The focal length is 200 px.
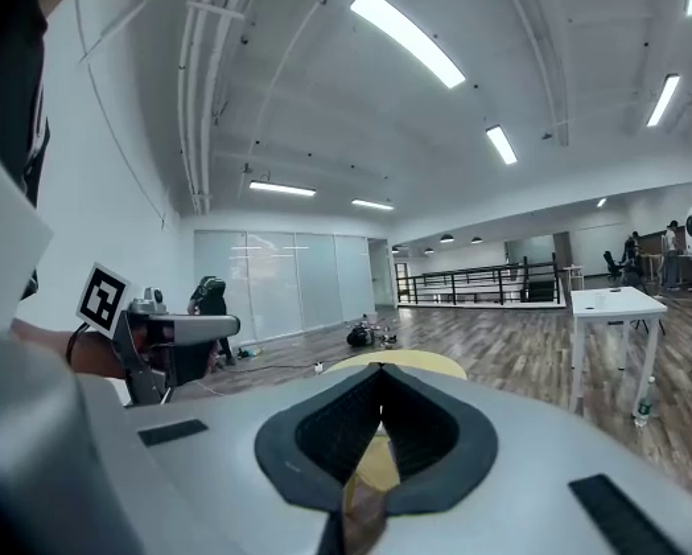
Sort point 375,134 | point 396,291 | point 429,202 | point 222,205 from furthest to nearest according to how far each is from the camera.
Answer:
point 396,291 > point 429,202 > point 222,205 > point 375,134

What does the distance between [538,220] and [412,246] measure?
393.3cm

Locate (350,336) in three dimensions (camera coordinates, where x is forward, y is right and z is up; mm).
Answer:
(3178, 62, -946)

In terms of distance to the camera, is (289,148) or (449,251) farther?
(449,251)

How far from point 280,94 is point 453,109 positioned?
8.738 feet

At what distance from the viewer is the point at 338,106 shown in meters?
2.521

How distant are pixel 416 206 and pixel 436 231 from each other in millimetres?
1007

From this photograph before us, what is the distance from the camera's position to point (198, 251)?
142.79 inches

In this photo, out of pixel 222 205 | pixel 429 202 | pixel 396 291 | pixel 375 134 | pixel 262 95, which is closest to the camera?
pixel 262 95

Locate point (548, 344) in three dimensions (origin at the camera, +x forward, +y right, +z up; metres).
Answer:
(1.660, 2.451, -0.879)

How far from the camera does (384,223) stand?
6.275 m

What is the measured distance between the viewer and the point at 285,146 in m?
3.401

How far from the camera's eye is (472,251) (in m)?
5.107

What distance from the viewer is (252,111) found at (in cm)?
244.3

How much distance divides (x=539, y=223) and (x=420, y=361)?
237.25 inches

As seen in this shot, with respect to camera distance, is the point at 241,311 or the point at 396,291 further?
the point at 396,291

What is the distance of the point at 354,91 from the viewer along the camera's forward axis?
223.2cm

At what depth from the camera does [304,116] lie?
8.929 ft

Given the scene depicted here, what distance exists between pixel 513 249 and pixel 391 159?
4.179 meters

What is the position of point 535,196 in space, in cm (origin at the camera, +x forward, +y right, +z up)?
(285.6, 388.8, 170.4)

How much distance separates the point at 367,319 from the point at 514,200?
445.0 cm

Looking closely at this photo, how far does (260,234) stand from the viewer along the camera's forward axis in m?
4.310
